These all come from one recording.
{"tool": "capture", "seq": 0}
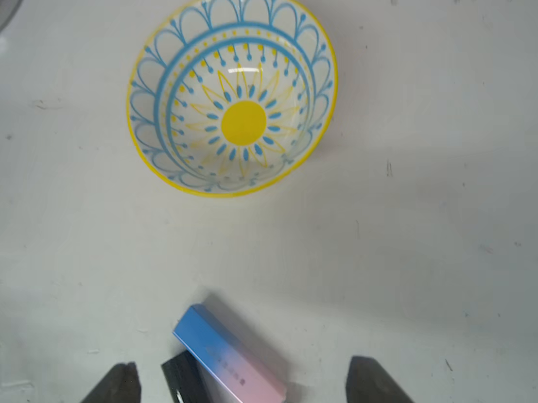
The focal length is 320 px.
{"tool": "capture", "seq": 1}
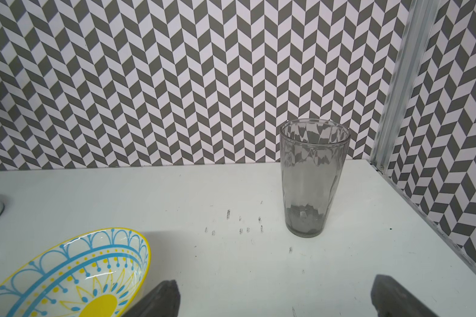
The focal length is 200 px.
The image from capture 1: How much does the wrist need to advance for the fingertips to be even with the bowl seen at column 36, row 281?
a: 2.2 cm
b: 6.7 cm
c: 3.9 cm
b: 6.7 cm
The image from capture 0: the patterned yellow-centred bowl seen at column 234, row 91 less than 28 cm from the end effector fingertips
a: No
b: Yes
b: Yes
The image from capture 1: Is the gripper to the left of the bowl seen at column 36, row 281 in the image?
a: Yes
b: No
b: No
